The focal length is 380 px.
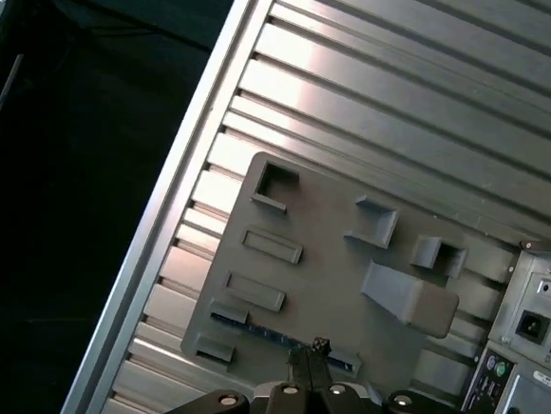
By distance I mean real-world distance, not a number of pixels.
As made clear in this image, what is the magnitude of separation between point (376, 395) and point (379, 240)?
138mm

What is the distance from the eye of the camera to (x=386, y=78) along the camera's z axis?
1.231 ft

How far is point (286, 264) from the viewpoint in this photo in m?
0.358

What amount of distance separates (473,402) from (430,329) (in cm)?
18.0

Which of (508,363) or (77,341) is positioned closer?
(508,363)

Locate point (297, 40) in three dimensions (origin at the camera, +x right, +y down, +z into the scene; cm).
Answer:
(2.2, -16.6, 37.9)

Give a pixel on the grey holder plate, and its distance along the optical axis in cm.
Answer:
(322,259), 35.8 cm

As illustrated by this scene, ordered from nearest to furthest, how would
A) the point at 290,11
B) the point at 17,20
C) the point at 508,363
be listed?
the point at 508,363
the point at 290,11
the point at 17,20

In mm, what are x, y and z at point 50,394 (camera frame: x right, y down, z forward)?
(-685, 571, 1134)

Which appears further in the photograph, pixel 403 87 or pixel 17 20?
pixel 17 20

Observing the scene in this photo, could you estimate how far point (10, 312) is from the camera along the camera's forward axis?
3.792ft

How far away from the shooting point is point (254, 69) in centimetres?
37.8

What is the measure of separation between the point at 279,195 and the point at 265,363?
159 mm

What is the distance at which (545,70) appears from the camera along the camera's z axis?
14.69 inches

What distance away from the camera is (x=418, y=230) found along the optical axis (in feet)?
1.184

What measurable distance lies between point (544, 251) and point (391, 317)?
0.147 m

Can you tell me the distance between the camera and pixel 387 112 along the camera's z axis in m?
0.377

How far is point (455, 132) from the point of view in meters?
0.371
